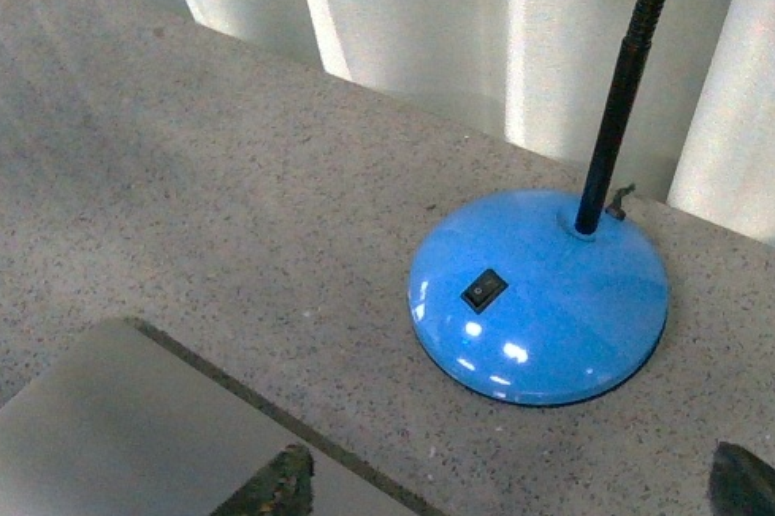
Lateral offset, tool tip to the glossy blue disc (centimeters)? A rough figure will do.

5 centimetres right

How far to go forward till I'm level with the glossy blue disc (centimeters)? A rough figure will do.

20 centimetres

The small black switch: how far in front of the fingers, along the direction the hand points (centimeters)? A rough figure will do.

20 centimetres

